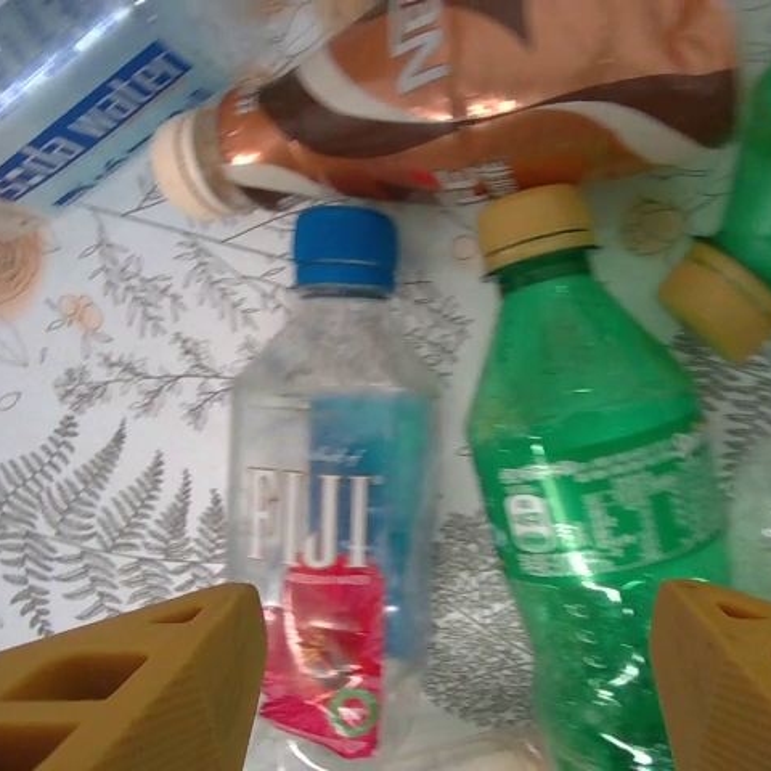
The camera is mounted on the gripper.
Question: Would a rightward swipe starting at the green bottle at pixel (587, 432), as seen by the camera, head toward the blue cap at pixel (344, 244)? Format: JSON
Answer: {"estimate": "no"}

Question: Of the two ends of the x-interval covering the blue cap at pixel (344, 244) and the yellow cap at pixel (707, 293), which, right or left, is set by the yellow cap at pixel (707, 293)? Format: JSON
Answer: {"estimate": "right"}

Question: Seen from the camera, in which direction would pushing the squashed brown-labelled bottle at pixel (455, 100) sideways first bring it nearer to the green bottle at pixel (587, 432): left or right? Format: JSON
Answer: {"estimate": "right"}

